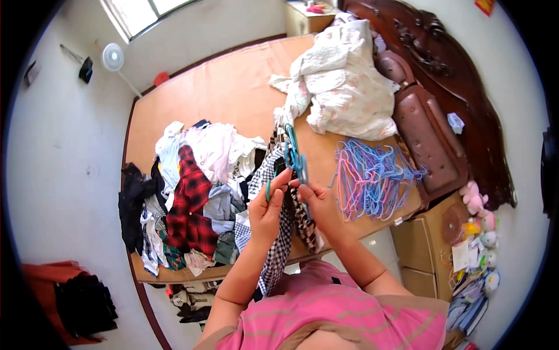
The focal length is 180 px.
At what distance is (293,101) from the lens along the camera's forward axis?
1.067 meters

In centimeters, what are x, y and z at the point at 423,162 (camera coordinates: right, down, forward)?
(87.0, -6.1, 83.4)

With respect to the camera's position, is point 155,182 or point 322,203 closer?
point 322,203

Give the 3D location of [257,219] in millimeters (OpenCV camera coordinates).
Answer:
(-39, 78, 296)

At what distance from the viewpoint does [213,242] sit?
0.776 meters

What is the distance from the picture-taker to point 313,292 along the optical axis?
293 mm

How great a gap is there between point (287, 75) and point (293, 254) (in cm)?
116.0

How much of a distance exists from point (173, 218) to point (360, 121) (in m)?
1.107

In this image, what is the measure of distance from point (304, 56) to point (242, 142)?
659 mm

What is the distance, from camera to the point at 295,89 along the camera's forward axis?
1.097 meters

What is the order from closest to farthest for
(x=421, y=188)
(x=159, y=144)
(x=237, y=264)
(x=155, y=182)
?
(x=237, y=264), (x=421, y=188), (x=155, y=182), (x=159, y=144)

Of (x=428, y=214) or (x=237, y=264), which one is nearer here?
(x=237, y=264)

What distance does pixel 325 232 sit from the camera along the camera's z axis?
33.9 cm

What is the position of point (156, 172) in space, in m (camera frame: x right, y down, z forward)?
(-0.819, 0.001, 0.977)

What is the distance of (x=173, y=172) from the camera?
927 millimetres

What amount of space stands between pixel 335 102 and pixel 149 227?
1.318 meters

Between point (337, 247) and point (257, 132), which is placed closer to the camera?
point (337, 247)

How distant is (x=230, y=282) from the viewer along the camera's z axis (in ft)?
1.088

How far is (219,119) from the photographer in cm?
113.4

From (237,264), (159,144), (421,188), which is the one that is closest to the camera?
(237,264)

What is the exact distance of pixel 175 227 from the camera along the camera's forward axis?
75.2cm

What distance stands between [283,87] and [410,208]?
3.673ft

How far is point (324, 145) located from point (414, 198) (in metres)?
0.655
